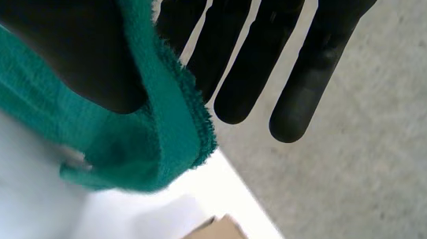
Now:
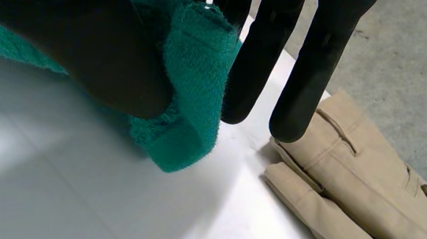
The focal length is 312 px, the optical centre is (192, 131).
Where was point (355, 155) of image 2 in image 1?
out of view
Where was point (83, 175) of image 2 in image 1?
out of view
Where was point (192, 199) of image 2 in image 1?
out of view
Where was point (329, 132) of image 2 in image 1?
out of view
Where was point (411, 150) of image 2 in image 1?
out of view
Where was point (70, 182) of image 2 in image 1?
out of view
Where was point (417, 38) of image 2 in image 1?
[313, 165]
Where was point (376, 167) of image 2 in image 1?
out of view
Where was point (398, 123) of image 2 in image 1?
[298, 225]
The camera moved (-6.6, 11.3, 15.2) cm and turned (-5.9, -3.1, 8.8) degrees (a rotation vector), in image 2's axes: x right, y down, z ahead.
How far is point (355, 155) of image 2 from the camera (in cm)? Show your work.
Same point in image 1: out of view, so can't triangulate
Depth by eye ~ 23.2 cm
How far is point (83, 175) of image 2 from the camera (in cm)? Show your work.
Same point in image 1: out of view, so can't triangulate
Depth by eye ~ 14.8 cm
